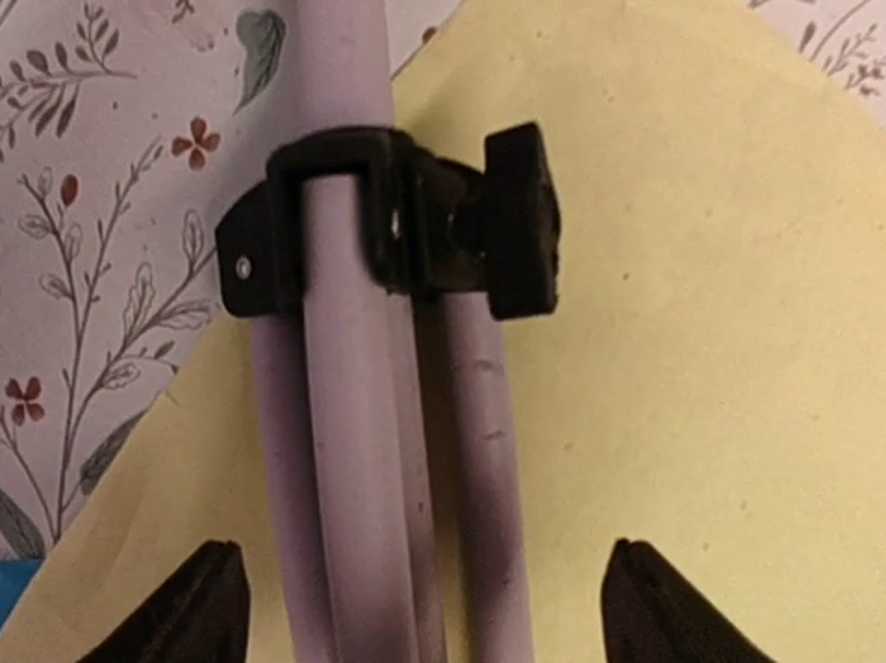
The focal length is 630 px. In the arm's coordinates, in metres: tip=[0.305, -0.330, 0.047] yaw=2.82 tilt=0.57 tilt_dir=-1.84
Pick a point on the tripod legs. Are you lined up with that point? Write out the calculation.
Tripod legs: at (373, 449)
Spot straight below the gripper: (425, 574)
Gap right in the picture ≈ -0.009 m
Gap up in the picture ≈ 0.022 m
Picture right, in the arm's axes = (cos(yaw), sin(yaw)) = (cos(2.82), sin(2.82)) = (-0.949, 0.316)
Picture up, in the arm's axes = (-sin(yaw), cos(yaw)) = (-0.316, -0.949)
Move = gap right · picture right + gap up · picture up = -0.009 · (-0.949, 0.316) + 0.022 · (-0.316, -0.949) = (0.002, -0.024) m
Goal = tip + move = (0.305, -0.330) + (0.002, -0.024) = (0.307, -0.354) m
Length of the move = √(0.002² + (-0.024)²) = 0.024 m
Lined up (within 0.02 m)? 0.024 ≥ 0.02, so no
